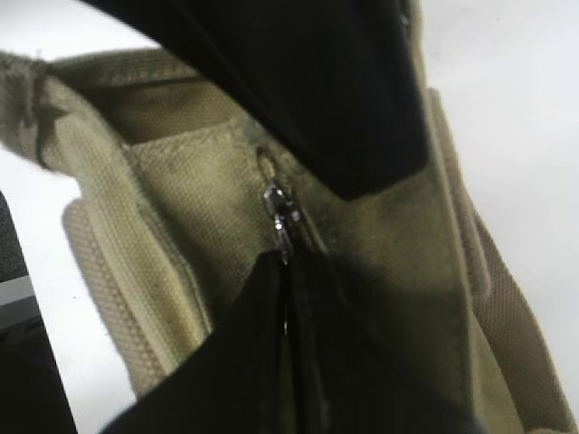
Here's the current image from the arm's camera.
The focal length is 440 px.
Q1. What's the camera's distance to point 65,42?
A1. 32.7 centimetres

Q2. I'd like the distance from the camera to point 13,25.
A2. 33.3 centimetres

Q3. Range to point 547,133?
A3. 28.8 centimetres

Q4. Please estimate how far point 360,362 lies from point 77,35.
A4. 33.9 centimetres

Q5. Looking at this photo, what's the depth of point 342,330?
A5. 8.2 centimetres

